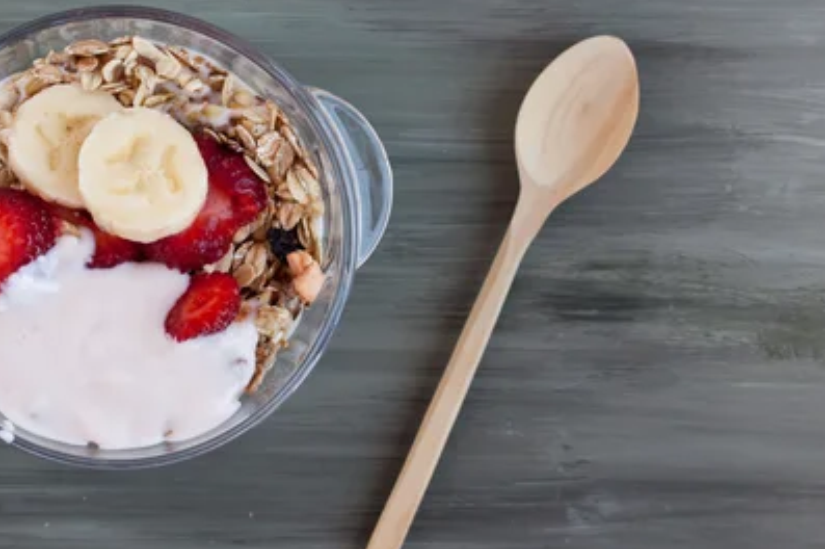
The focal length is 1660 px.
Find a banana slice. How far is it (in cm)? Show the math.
Position in the image: (142, 175)
Opposite edges: (113, 115), (171, 233)
Apparent size = sqrt((171 - 113)^2 + (233 - 115)^2) = 131 px
Physical size ≈ 3.2 cm
Depth = focal length * physical size / apparent size = 1660 * 3.2 / 131 = 40.5 cm
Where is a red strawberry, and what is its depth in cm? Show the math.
Position in the image: (217, 211)
Opposite edges: (179, 269), (244, 159)
Apparent size = sqrt((244 - 179)^2 + (269 - 159)^2) = 128 px
Physical size ≈ 3.2 cm
Depth = focal length * physical size / apparent size = 1660 * 3.2 / 128 = 41.5 cm
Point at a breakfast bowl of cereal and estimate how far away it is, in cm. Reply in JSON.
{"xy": [121, 236], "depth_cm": 40.8}
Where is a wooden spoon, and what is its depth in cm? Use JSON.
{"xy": [545, 173], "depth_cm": 44.9}
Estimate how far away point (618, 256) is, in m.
0.46
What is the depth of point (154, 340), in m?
0.41
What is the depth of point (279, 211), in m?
0.42
